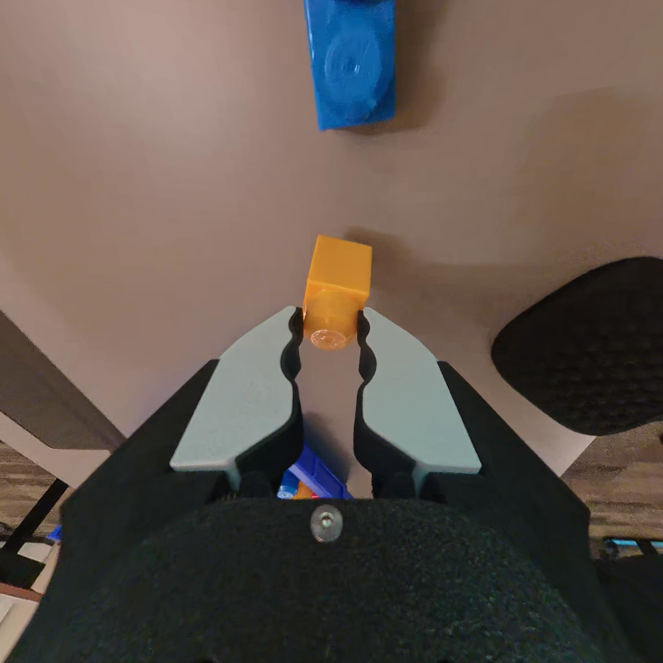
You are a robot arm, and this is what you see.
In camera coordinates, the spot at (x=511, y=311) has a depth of 21.0 cm.
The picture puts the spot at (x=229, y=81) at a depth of 13.9 cm.
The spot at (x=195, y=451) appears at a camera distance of 6.4 cm.
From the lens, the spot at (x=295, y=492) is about 30.2 cm away.
